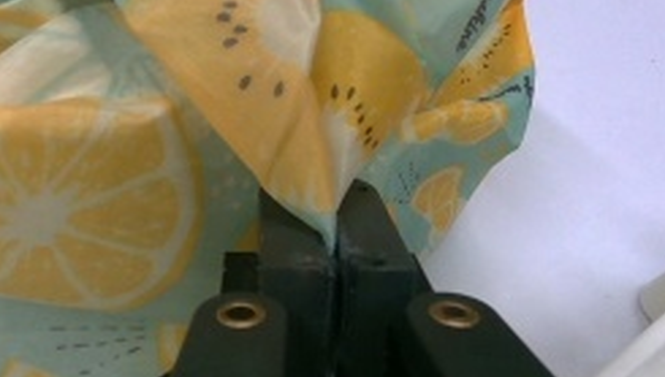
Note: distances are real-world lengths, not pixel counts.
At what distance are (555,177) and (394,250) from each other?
0.512 ft

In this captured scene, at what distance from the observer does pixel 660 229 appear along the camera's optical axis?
0.700 feet

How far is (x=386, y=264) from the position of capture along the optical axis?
7.8 cm

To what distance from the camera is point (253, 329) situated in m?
0.067

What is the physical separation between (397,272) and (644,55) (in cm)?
22.2

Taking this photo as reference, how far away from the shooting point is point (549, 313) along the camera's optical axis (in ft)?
0.638

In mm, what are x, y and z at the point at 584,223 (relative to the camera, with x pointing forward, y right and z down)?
(212, 85, 12)

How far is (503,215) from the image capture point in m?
0.210

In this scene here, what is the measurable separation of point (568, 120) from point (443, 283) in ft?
0.282

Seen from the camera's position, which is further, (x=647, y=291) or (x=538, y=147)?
(x=538, y=147)

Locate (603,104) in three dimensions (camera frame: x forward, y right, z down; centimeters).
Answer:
(23.9, 10.3, -3.2)

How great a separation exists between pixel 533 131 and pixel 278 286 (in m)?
0.176

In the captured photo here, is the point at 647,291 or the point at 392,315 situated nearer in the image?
the point at 392,315

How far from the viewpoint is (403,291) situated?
7.7 centimetres

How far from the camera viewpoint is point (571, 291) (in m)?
0.199

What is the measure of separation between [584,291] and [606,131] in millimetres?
67

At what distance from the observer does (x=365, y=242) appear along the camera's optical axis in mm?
83

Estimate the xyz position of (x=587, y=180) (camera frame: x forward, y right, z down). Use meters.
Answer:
(0.221, 0.090, -0.003)

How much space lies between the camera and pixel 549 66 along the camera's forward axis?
0.247m

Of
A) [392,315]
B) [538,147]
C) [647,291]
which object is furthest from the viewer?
[538,147]

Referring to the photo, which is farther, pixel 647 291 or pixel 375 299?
pixel 647 291

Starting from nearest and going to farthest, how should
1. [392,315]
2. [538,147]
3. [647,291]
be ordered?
[392,315]
[647,291]
[538,147]

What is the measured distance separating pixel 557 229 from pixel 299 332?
0.505 ft
